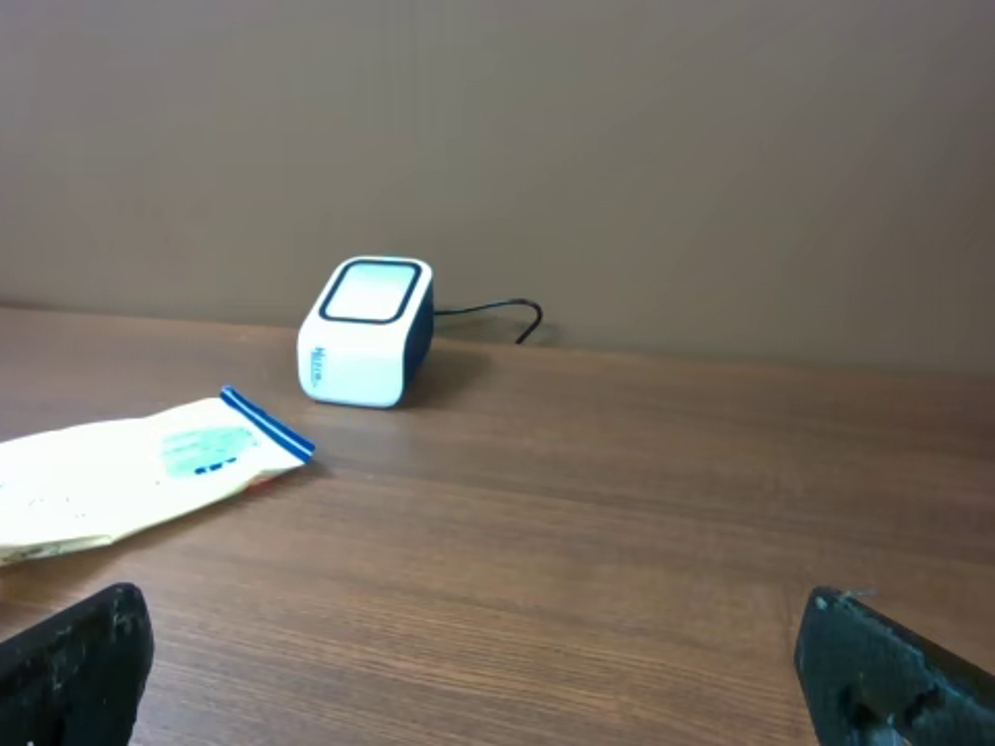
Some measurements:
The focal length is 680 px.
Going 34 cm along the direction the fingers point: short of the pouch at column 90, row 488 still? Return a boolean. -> false
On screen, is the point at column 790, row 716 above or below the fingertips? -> below
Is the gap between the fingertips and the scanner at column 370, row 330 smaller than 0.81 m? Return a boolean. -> true
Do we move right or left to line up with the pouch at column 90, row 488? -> left
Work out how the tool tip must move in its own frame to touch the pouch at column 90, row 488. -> 22.7 cm left, 15.4 cm down and 25.4 cm forward
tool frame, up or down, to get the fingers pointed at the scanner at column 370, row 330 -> down
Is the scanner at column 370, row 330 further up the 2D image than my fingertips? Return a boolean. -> true
